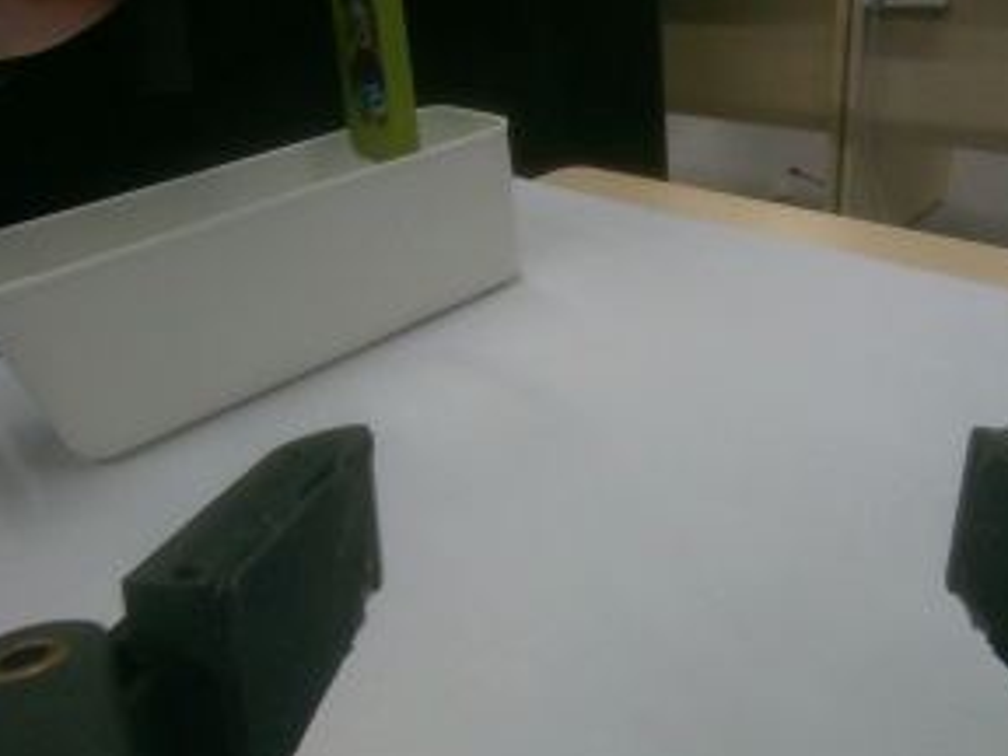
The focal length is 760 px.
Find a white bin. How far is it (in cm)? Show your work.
Location: (239, 260)
Edge pixels: (1, 359), (515, 208)
Size in pixels = √((515 − 1)² + (359 − 208)²) = 536 px
Physical size ≈ 25.9 cm
Distance from the camera = focal length × physical size / size in pixels = 760 × 25.9 / 536 = 36.7 cm
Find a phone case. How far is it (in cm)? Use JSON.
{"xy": [376, 78], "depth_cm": 39.6}
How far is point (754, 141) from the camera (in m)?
2.873
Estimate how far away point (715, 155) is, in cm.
289.5
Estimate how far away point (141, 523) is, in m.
0.321
